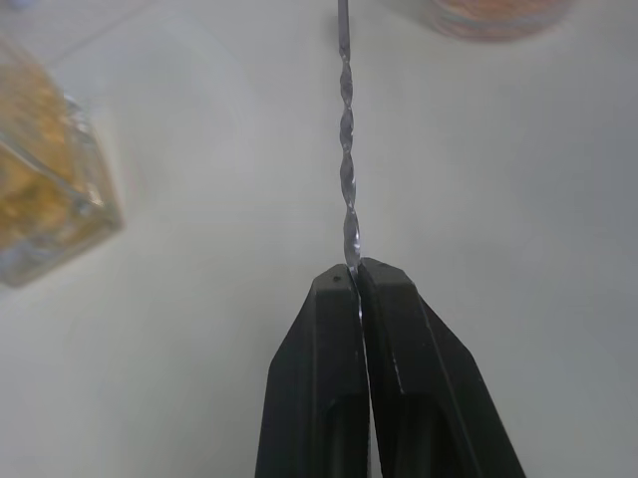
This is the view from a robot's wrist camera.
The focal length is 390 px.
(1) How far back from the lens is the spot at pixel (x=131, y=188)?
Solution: The depth is 19.1 cm.
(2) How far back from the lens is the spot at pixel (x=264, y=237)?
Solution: The depth is 15.4 cm.
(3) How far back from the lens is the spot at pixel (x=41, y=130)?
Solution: The depth is 16.0 cm.
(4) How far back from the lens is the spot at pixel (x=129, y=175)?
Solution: The depth is 19.6 cm.
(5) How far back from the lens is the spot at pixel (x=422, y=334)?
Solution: The depth is 6.6 cm.
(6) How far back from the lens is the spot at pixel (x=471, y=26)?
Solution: The depth is 18.2 cm.
